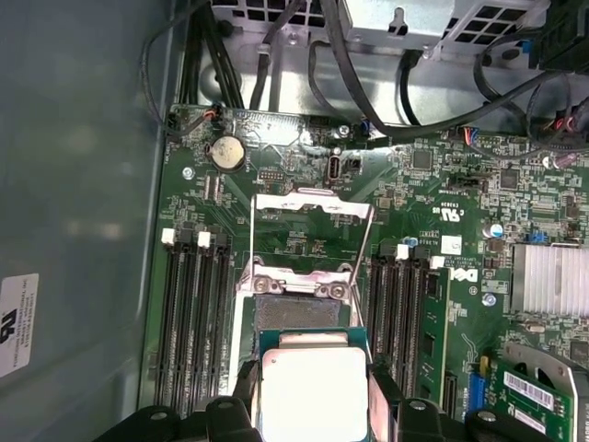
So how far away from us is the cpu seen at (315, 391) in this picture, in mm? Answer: 146mm
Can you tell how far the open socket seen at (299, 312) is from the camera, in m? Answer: 0.222m
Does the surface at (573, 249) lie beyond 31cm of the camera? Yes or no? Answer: no
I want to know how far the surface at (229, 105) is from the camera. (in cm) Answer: 24.0cm
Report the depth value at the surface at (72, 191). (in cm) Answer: 13.3cm
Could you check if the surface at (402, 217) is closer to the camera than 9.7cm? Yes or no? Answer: no
